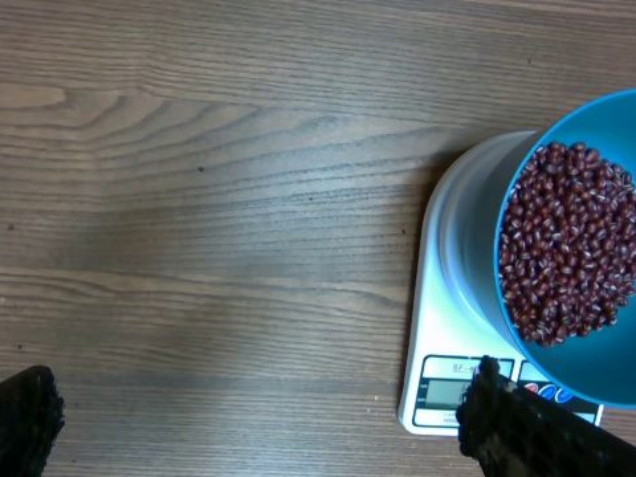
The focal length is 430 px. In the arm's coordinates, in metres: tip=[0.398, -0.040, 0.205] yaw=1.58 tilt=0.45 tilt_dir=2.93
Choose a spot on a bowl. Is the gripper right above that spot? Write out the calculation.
Bowl: pixel (623, 369)
Spot straight below the gripper: (236, 282)
Offset right in the image ≈ 0.228 m
Offset up in the image ≈ -0.044 m
Image right, in the arm's axes = (cos(yaw), sin(yaw)) = (cos(1.58), sin(1.58)) = (-0.009, 1.000)
Image up, in the arm's axes = (-sin(yaw), cos(yaw)) = (-1.000, -0.009)
Move = offset right · image right + offset up · image up = 0.228 · (-0.009, 1.000) + (-0.044) · (-1.000, -0.009) = (0.042, 0.228) m
New position = tip + move = (0.398, -0.040) + (0.042, 0.228) = (0.440, 0.188) m
Length of the move = √(0.042² + 0.228²) = 0.232 m
Lined up (within 0.02 m)? 0.232 ≥ 0.02, so no
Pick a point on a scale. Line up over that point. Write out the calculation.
Scale: pixel (452, 335)
Spot straight below the gripper: (236, 282)
Offset right in the image ≈ 0.150 m
Offset up in the image ≈ -0.036 m
Image right, in the arm's axes = (cos(yaw), sin(yaw)) = (cos(1.58), sin(1.58)) = (-0.009, 1.000)
Image up, in the arm's axes = (-sin(yaw), cos(yaw)) = (-1.000, -0.009)
Move = offset right · image right + offset up · image up = 0.150 · (-0.009, 1.000) + (-0.036) · (-1.000, -0.009) = (0.035, 0.150) m
New position = tip + move = (0.398, -0.040) + (0.035, 0.150) = (0.433, 0.110) m
Length of the move = √(0.035² + 0.150²) = 0.154 m
Lined up already (within 0.02 m)? 0.154 ≥ 0.02, so no
